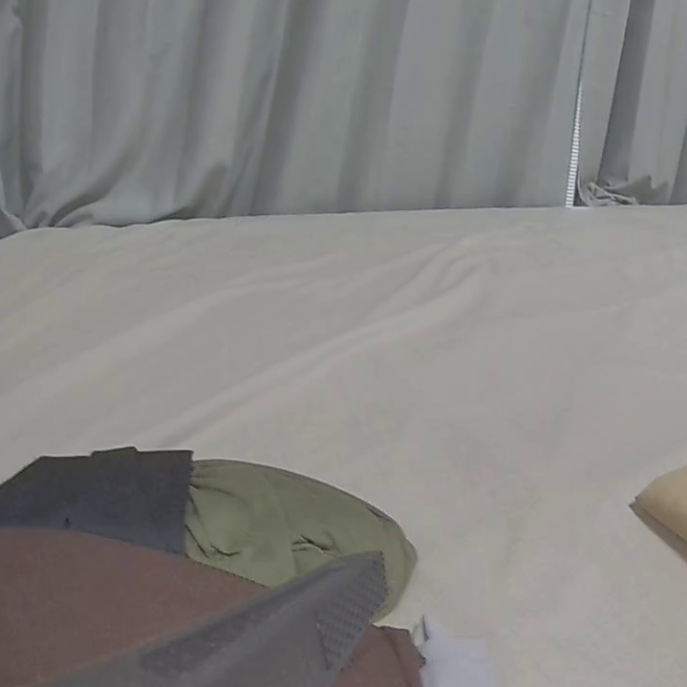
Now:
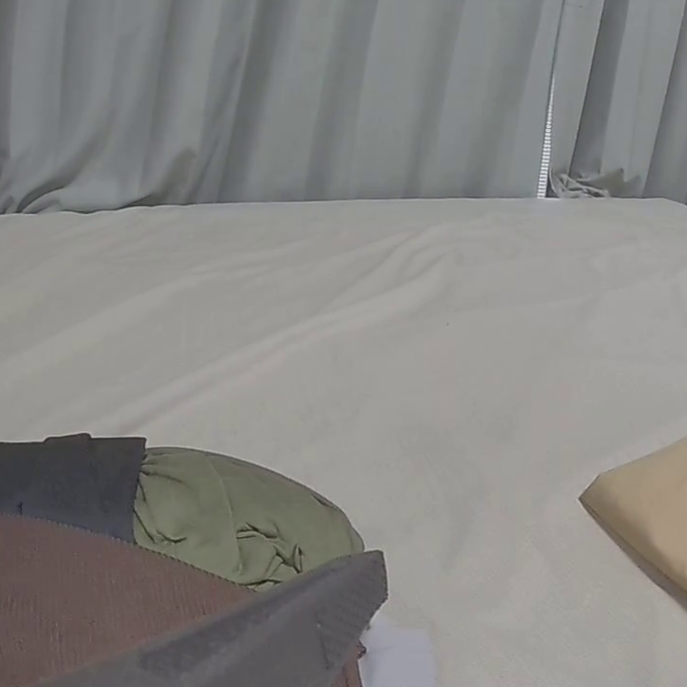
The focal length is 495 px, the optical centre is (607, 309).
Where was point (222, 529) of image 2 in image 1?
[276, 542]
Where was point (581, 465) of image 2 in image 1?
[630, 472]
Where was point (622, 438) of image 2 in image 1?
[667, 445]
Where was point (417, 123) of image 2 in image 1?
[446, 135]
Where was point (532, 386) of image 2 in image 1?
[576, 394]
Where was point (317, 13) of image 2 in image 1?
[346, 28]
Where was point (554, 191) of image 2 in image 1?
[582, 200]
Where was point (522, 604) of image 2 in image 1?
[578, 612]
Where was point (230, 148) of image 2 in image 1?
[262, 162]
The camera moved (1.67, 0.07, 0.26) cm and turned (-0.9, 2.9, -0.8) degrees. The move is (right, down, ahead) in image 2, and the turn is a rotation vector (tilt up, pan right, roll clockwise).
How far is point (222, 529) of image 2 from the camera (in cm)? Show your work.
In image 1: (276, 542)
Lens distortion: too large to triangulate
Estimated depth ≈ 20.6 cm
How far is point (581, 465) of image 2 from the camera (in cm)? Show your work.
In image 1: (630, 472)
Lens distortion: small
With the camera's turn undone = (630, 472) rotated by (0.9, -2.9, 0.8) degrees = (603, 463)
Parallax in x = 603 - 581 = 22 px
Pixels from centre = 603 - 607 = -4 px
Depth = (focal length × move right - pixels from centre × move ahead) / parallax = (495 × 1.67 - (-4) × 0.26) / 22 = (826.65 - (-1.04)) / 22 = 827.69 / 22 = 37.6 cm
